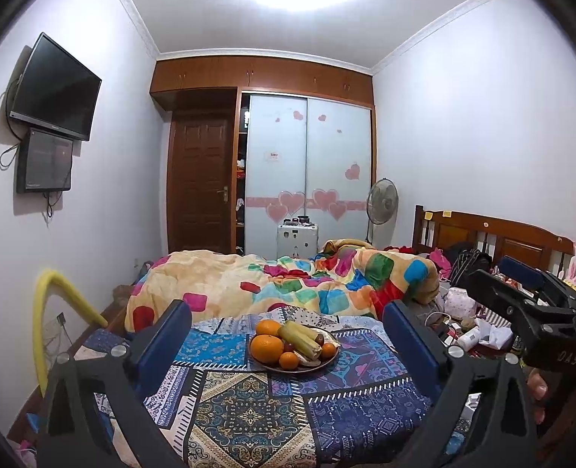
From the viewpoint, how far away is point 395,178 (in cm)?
209.4

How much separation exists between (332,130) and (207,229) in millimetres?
1906

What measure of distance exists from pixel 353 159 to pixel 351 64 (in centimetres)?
123.3

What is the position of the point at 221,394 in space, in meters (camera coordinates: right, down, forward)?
(-0.115, 0.278, 0.323)

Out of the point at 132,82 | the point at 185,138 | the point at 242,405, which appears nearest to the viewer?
the point at 242,405

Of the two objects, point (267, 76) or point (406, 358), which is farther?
point (267, 76)

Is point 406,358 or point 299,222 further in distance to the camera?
point 299,222

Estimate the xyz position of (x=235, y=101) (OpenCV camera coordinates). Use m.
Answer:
(-0.534, -1.357, 2.071)

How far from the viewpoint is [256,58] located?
79.17 inches

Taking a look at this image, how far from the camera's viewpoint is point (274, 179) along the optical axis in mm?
2317

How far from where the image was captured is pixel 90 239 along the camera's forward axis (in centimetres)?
117.6

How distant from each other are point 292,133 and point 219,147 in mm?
1014

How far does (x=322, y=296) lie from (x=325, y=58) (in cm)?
260.2

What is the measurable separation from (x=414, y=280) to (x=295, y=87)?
88.82 inches

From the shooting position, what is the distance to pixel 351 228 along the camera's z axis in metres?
2.485

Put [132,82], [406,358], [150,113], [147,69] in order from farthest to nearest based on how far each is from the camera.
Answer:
[150,113] > [147,69] > [132,82] > [406,358]

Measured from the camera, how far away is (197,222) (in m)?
2.805

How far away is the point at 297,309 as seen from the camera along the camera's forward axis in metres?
0.717

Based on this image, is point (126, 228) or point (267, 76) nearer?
point (126, 228)

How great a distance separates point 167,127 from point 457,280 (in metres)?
3.360

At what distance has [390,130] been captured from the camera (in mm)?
2084

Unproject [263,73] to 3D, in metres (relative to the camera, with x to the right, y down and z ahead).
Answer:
(-0.263, -1.730, 2.058)

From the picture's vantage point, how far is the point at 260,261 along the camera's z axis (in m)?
1.293
